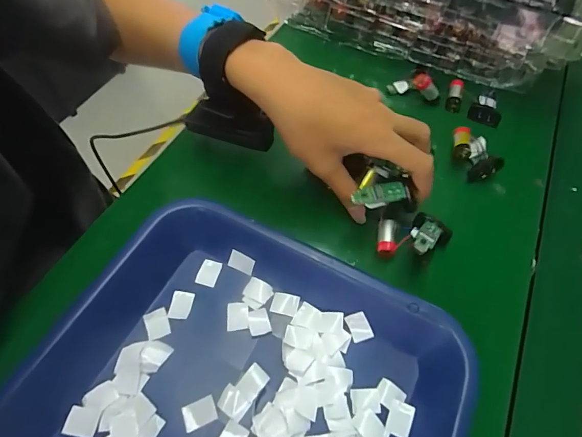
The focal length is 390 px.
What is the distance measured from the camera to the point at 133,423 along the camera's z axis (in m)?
0.261

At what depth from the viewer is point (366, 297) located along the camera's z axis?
0.929 ft

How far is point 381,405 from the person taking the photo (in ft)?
0.880

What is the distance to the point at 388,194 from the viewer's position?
12.01 inches

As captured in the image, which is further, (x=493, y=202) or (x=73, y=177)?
(x=493, y=202)

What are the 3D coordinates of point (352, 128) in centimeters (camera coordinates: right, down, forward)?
(4.5, -6.5, 27.8)

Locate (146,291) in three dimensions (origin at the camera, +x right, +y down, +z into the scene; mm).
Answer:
(-107, 54, 309)

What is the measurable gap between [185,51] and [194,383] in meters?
0.240

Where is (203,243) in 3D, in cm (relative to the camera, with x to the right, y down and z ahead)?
(-6.8, 1.8, 31.6)

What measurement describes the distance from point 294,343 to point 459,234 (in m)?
0.361

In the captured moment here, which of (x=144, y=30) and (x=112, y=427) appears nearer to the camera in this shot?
(x=112, y=427)

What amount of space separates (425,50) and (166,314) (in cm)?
37.5

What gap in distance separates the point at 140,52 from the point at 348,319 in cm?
27.3

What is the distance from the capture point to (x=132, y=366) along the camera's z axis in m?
0.277

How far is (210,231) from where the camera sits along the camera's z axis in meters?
0.313

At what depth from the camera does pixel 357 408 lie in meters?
0.268

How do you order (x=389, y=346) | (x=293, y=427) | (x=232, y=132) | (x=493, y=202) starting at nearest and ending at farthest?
(x=293, y=427) → (x=389, y=346) → (x=232, y=132) → (x=493, y=202)

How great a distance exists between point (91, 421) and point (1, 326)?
3.70 inches

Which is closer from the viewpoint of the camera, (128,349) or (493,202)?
(128,349)

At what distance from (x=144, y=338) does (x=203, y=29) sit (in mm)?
225

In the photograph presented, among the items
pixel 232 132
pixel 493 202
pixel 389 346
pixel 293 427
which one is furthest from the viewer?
pixel 493 202

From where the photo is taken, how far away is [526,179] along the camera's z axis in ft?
1.612

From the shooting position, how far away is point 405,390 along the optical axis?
27.3cm
